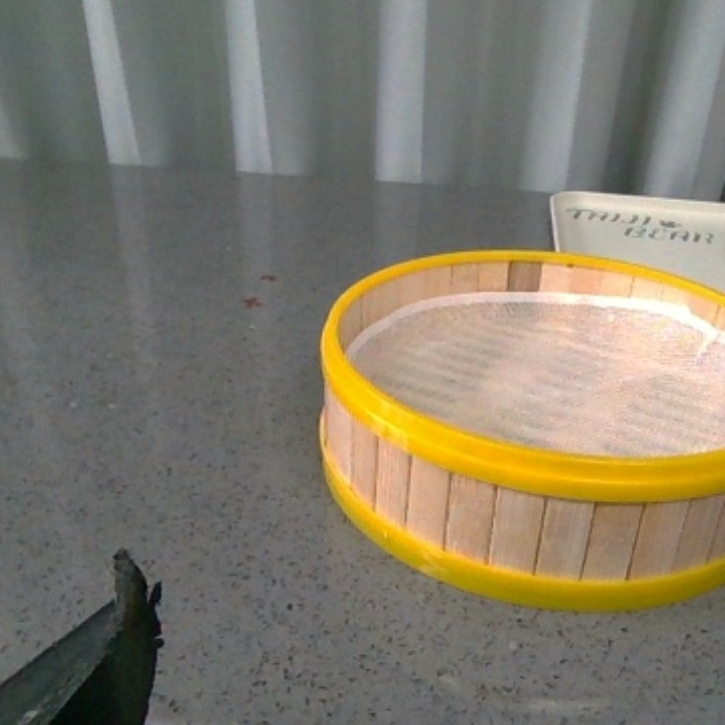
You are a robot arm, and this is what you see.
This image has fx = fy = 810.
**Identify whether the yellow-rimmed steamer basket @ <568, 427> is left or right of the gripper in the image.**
right

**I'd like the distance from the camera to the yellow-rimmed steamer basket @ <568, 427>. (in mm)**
365 millimeters

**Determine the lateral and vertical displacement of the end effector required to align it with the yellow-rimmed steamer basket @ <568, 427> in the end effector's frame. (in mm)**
62 millimeters to the right, 104 millimeters down

